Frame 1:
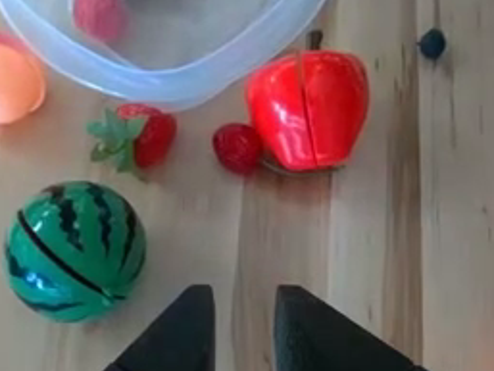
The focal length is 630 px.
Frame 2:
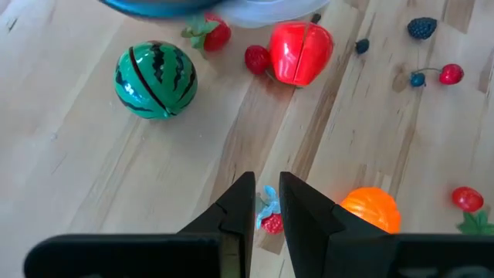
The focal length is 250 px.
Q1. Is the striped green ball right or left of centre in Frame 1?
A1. left

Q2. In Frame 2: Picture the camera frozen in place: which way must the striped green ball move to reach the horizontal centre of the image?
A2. right

